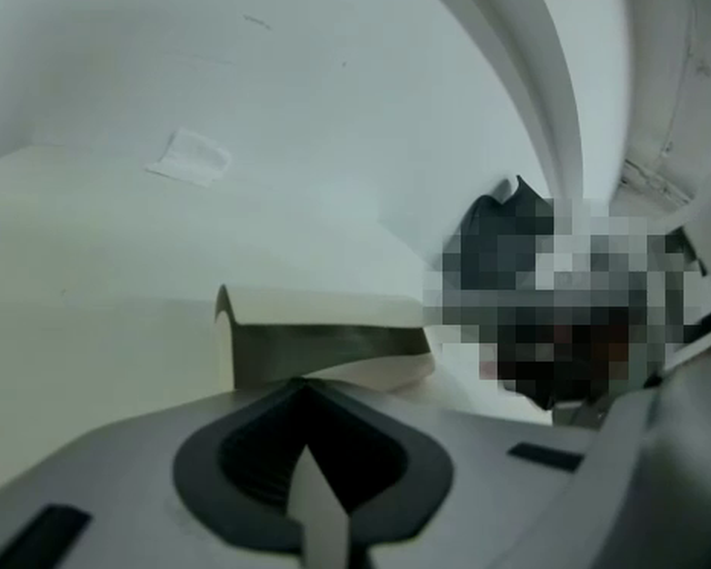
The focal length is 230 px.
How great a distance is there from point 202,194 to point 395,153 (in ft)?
1.476

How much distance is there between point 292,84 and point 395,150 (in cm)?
28.8

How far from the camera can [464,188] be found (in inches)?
29.15

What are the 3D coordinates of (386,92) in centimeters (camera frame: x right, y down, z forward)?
(8.3, -40.2, 40.0)

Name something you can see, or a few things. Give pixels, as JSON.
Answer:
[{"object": "glasses case", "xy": [318, 310]}]

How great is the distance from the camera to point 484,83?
0.496 metres

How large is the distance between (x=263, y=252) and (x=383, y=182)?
426 millimetres

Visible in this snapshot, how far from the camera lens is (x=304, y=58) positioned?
0.941 ft

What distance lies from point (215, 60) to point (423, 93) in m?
0.447

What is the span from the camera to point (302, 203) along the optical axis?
42.8 centimetres

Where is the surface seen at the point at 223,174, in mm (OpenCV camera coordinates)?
(-236, -203, 347)

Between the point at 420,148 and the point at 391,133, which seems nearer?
the point at 391,133

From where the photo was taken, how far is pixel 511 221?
888mm

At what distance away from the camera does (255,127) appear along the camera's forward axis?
0.327 m

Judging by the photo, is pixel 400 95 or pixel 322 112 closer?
pixel 322 112

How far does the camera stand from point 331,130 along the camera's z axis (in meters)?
0.403

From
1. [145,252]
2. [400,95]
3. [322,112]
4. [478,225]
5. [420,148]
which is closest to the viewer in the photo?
[145,252]

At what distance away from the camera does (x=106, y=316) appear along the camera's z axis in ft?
0.295
